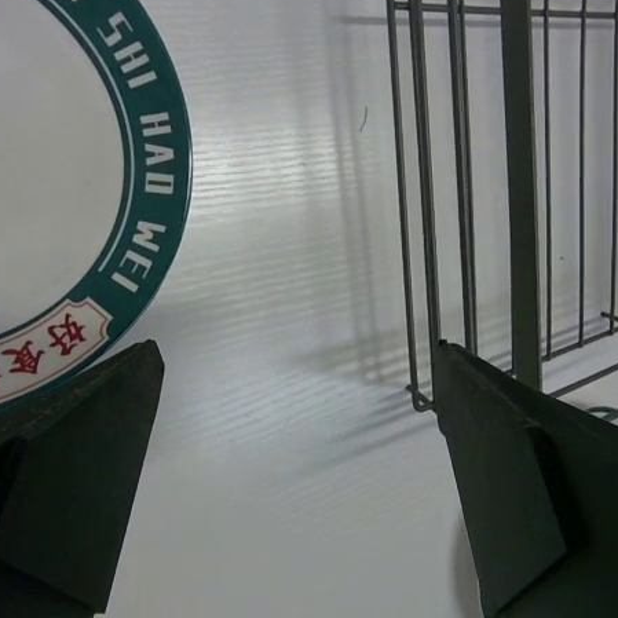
Operator: Would you need to subtract from the plate at x=33, y=136's x-coordinate to reach the centre's x?
Robot: no
Operator: If air were blown at the plate at x=33, y=136 from the outside inward toward the photo's middle, which way would the plate at x=33, y=136 be pushed, right or left?
Robot: right
Operator: If a spotlight crossed the photo starting at the left edge, would it light the dish rack at x=559, y=252 after or before lighting the centre?
Robot: after
